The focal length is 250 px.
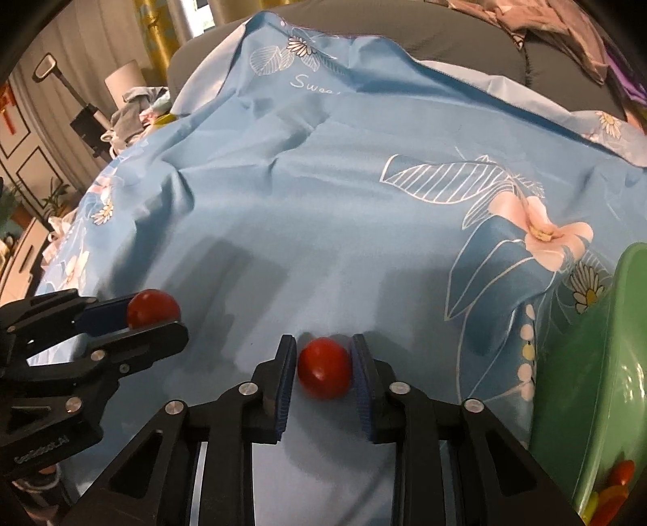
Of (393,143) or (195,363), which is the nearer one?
(195,363)

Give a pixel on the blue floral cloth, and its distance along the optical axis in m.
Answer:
(323, 202), 0.175 m

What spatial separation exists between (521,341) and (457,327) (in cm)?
4.1

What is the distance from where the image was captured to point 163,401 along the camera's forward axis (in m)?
0.119

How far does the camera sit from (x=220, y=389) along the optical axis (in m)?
0.123

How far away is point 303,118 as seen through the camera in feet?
0.784

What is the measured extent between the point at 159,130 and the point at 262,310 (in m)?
0.508

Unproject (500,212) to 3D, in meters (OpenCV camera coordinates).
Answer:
(0.110, -0.040, 0.121)

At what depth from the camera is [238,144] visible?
21.2 centimetres

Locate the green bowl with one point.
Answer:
(595,388)

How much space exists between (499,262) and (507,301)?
0.023 m

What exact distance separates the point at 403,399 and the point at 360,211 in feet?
0.421

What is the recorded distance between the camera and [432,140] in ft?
0.699

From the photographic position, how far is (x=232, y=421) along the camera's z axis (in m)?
0.061

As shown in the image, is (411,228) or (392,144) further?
(392,144)

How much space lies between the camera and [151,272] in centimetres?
17.6

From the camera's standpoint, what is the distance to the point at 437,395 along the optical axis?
0.105 m

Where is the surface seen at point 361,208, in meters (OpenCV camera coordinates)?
(0.027, -0.048, 0.167)

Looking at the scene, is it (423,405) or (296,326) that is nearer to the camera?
(423,405)
